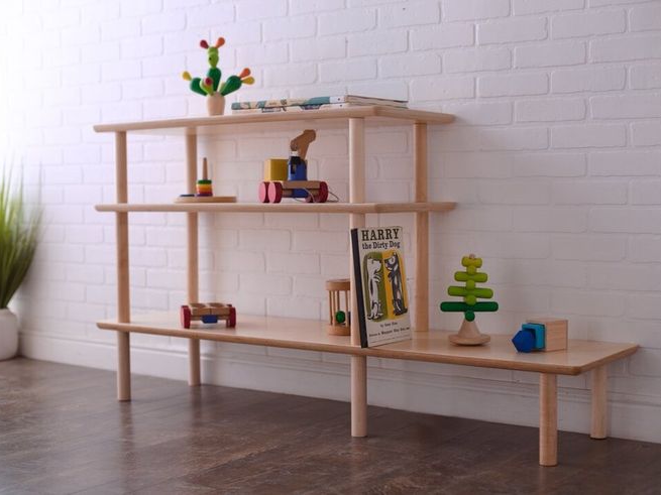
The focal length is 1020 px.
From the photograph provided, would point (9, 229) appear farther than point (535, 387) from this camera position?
Yes

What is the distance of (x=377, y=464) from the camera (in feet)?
9.40

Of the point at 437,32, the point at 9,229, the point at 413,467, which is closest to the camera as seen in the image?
the point at 413,467

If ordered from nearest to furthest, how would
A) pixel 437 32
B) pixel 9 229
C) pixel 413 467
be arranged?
pixel 413 467 < pixel 437 32 < pixel 9 229

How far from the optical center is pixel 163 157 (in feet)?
13.7

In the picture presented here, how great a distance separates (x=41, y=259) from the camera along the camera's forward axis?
4.69 metres

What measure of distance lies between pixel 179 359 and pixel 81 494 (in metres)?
1.55

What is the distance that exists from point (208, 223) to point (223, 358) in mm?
540

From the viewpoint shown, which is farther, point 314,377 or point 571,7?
point 314,377

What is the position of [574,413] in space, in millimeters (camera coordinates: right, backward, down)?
(768, -3197, 524)

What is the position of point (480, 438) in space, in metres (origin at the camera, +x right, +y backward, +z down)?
(0.47, -3.15, 0.59)

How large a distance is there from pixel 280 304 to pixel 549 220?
1.14 metres

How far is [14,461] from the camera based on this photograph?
2945 mm

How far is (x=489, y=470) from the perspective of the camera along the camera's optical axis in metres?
2.79

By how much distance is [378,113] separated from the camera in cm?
302

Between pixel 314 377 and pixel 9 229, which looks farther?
pixel 9 229

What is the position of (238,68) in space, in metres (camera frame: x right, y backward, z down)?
(-0.35, -3.93, -0.69)

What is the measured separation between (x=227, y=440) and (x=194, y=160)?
1294mm

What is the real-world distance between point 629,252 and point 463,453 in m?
0.79

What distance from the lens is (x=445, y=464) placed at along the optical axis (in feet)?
9.36

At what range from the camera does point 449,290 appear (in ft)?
10.2

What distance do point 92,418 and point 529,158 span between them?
1.70 meters

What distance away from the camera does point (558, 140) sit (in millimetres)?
3182
